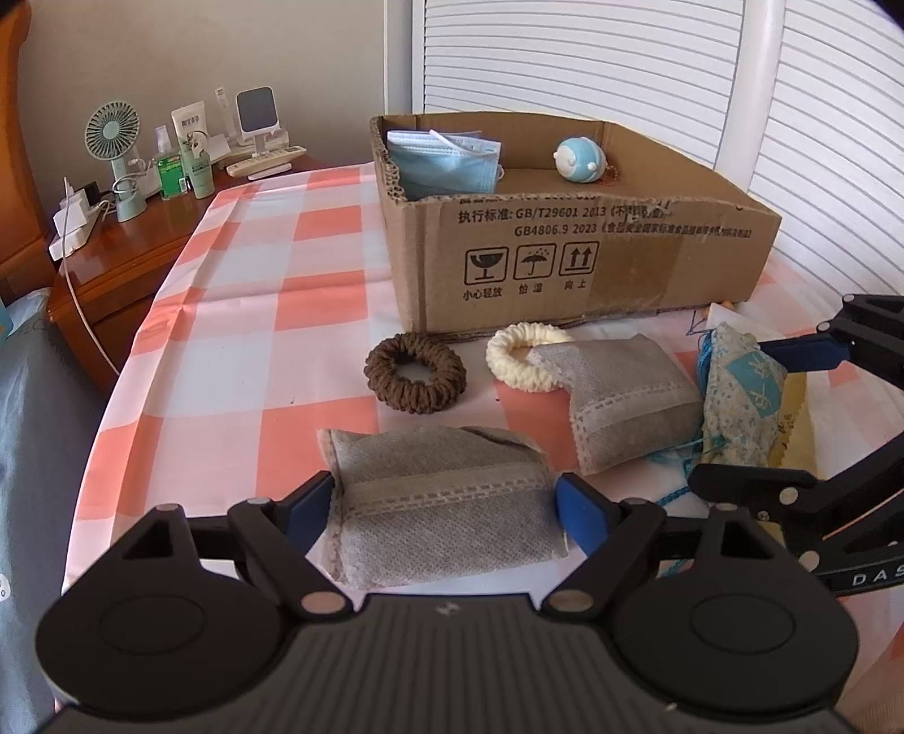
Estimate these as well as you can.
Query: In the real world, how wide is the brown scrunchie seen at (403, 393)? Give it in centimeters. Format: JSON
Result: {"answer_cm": 4.6}
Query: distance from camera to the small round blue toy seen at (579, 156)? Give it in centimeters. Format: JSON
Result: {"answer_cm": 33.7}
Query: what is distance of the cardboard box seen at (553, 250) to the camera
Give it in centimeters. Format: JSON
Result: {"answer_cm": 19.0}
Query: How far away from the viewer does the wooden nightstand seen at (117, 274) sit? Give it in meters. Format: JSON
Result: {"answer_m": 0.404}
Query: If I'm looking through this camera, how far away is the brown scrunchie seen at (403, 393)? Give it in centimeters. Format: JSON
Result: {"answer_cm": 18.1}
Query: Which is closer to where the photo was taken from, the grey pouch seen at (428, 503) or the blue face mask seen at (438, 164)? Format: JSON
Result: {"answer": "grey pouch"}
